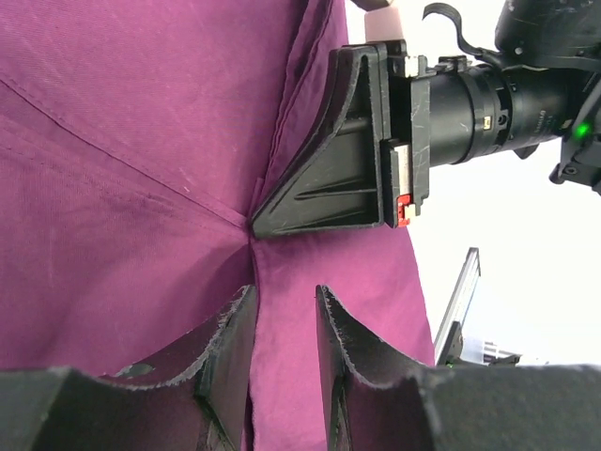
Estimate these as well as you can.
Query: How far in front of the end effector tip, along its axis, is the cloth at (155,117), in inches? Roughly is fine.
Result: 3 inches
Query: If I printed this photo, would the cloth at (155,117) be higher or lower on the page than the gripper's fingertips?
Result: Higher
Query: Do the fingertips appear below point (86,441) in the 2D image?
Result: No
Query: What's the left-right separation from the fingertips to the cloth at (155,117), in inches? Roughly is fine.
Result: Left by 3 inches
